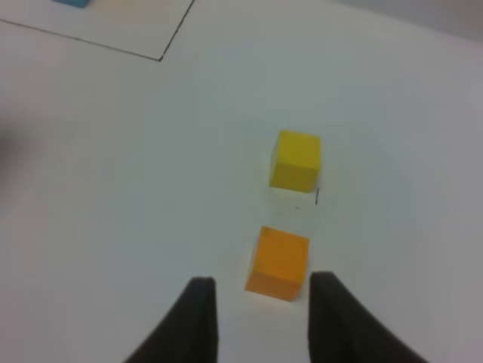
[INFO] range to the orange cube @ (279, 261): 35.5 cm
[INFO] width across the orange cube @ (279, 261): 4.1 cm
[INFO] the yellow cube @ (296, 159)–the orange cube @ (279, 261) distance: 10.5 cm
[INFO] camera range to the yellow cube @ (296, 159): 41.8 cm
[INFO] object width the yellow cube @ (296, 159): 4.4 cm
